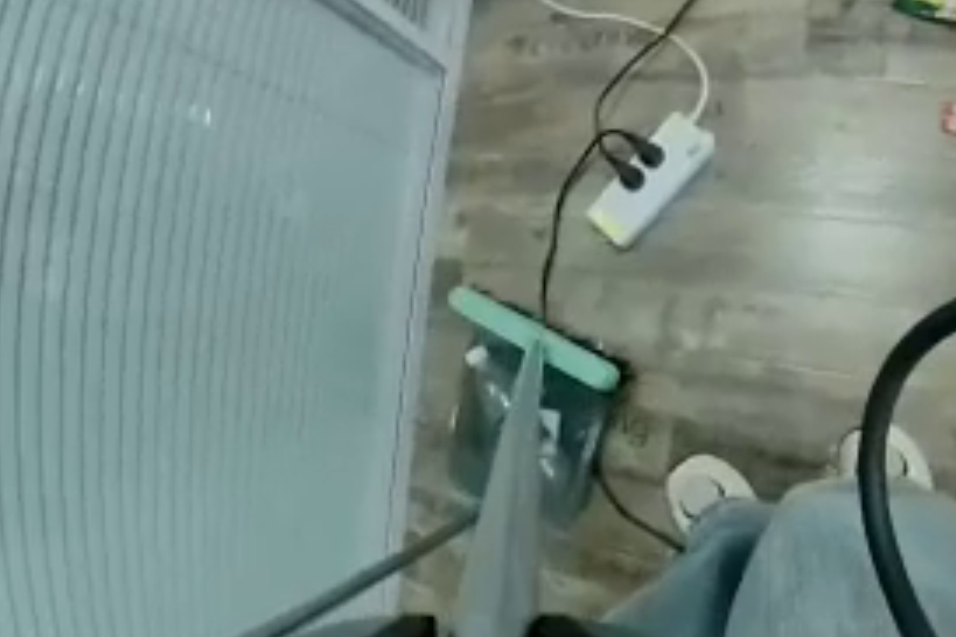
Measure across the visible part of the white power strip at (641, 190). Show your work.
Real size ≈ 19.4 cm
Opposite edges: (604, 232), (698, 128)
Apparent size = √((698 − 604)² + (232 − 128)²) = 140 px
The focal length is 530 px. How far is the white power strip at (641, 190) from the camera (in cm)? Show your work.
Distance from the camera = focal length × real size ÷ apparent size = 530 × 19.4 ÷ 140 = 73.4 cm
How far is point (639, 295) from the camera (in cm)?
73.4
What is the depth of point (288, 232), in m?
0.681
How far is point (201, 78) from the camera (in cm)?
52.7
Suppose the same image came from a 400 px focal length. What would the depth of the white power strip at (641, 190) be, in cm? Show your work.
Distance from the camera = focal length × real size ÷ apparent size = 400 × 19.4 ÷ 140 = 55.4 cm
